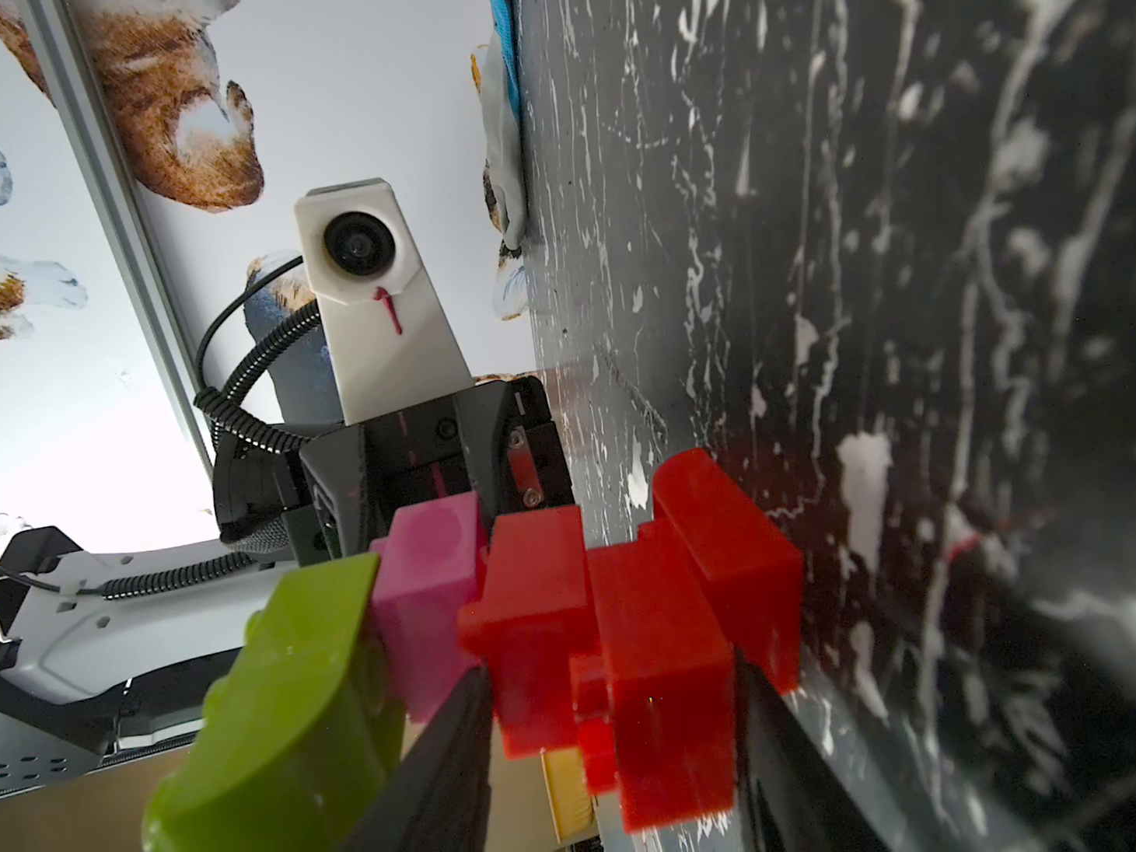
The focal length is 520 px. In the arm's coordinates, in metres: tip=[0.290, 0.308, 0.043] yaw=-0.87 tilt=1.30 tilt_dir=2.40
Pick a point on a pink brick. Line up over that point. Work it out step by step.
Pink brick: at (432, 542)
Where the gripper would land: (621, 691)
Gap right in the picture: about -0.032 m
Gap up in the picture: about 0.011 m
Picture right, in the arm's axes = (cos(yaw), sin(yaw)) = (cos(-0.87), sin(-0.87)) = (0.645, -0.764)
Picture up, in the arm's axes = (-sin(yaw), cos(yaw)) = (0.764, 0.645)
Move = gap right * picture right + gap up * picture up = -0.032 * (0.645, -0.764) + 0.011 * (0.764, 0.645) = (-0.012, 0.032) m
Target = tip + move = (0.290, 0.308) + (-0.012, 0.032) = (0.278, 0.340) m
Distance to move = sqrt((-0.012)^2 + 0.032^2) = 0.034 m
Lined up already (within 0.02 m)? 0.034 >= 0.02, so no
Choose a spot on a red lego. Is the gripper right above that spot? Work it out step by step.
Red lego: at (749, 562)
Where the gripper would land: (621, 691)
Gap right in the picture: about -0.005 m (measured in the arm's xy plane; from this camera angle, the point appears right of the landing spot)
Gap up in the picture: about 0.021 m
Picture right, in the arm's axes = (cos(yaw), sin(yaw)) = (cos(-0.87), sin(-0.87)) = (0.645, -0.764)
Picture up, in the arm's axes = (-sin(yaw), cos(yaw)) = (0.764, 0.645)
Move = gap right * picture right + gap up * picture up = -0.005 * (0.645, -0.764) + 0.021 * (0.764, 0.645) = (0.013, 0.017) m
Target = tip + move = (0.290, 0.308) + (0.013, 0.017) = (0.303, 0.325) m
Distance to move = sqrt(0.013^2 + 0.017^2) = 0.021 m
Lined up (within 0.02 m)? 0.021 >= 0.02, so no
